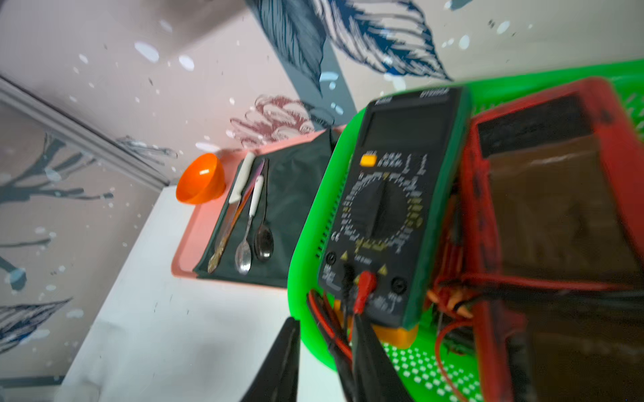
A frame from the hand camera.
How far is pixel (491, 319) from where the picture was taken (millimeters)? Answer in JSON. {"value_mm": 123}
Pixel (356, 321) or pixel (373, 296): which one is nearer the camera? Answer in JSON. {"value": "pixel (356, 321)"}
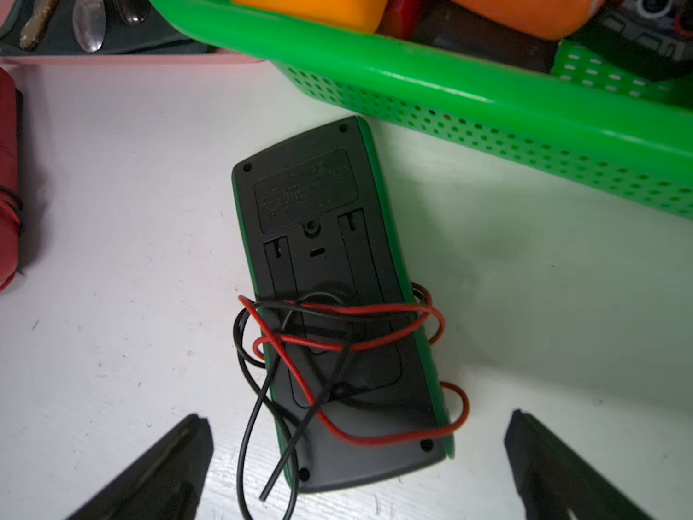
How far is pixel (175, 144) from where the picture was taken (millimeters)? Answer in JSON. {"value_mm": 235}
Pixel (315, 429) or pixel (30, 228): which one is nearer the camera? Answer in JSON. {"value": "pixel (315, 429)"}
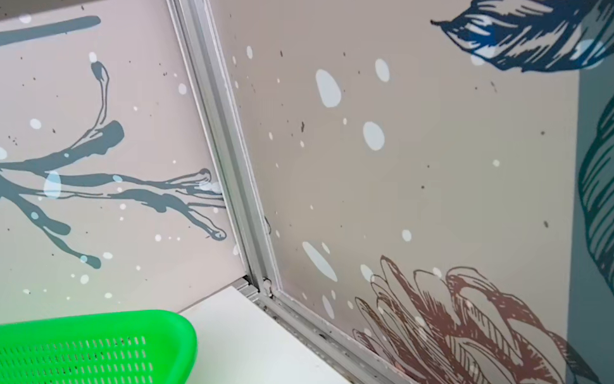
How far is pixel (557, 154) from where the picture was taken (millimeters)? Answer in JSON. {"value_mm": 250}
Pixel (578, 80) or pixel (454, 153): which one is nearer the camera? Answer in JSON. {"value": "pixel (578, 80)"}
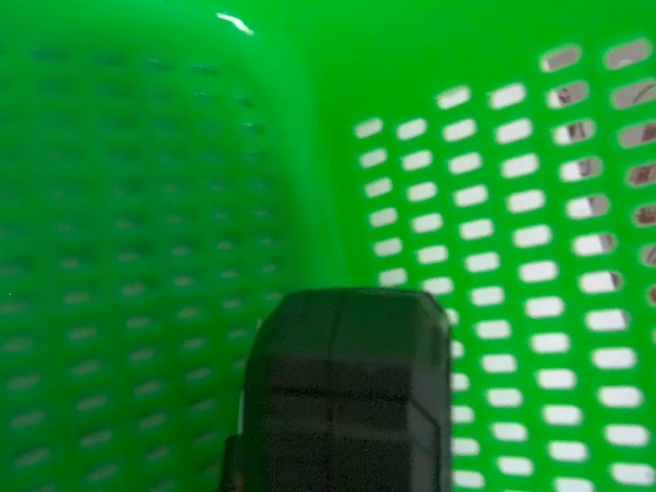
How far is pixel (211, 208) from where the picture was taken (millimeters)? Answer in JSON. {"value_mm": 133}
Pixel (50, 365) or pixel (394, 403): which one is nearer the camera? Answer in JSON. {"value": "pixel (394, 403)"}
